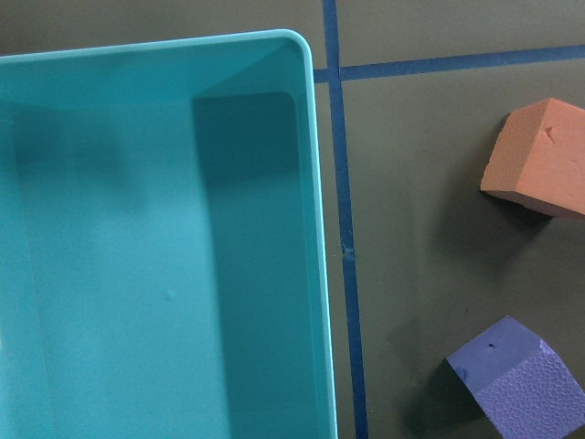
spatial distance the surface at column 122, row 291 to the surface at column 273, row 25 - 9.3 inches
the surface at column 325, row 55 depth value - 12.4 inches
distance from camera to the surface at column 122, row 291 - 13.3 inches
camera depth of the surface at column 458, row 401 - 13.4 inches
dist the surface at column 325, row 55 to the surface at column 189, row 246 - 7.0 inches
